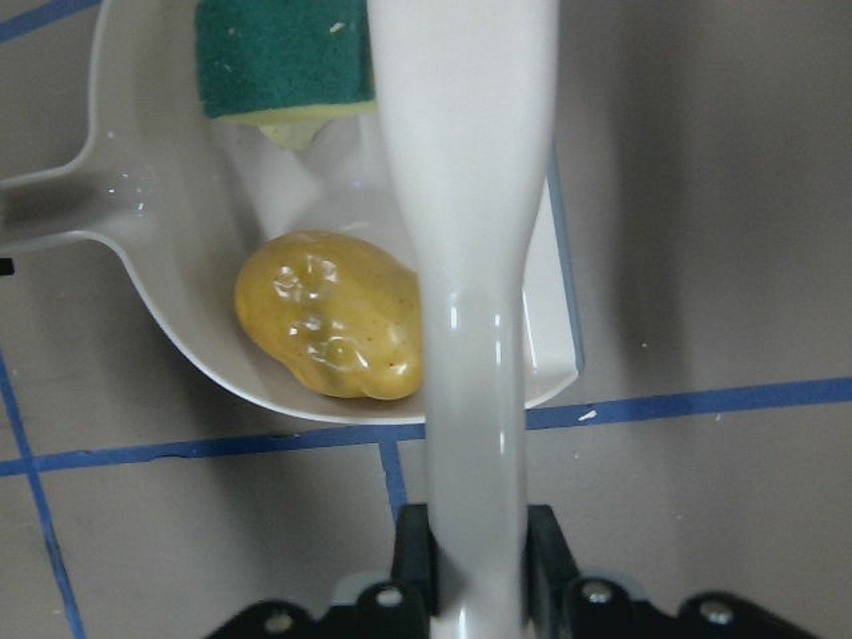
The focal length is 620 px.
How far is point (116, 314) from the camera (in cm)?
33.8
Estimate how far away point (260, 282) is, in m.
0.258
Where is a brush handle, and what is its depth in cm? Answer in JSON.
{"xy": [466, 254], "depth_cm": 13.1}
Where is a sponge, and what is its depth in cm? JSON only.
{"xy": [281, 60], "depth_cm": 17.7}
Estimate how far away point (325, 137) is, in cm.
28.0
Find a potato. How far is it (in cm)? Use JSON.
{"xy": [334, 334], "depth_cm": 25.1}
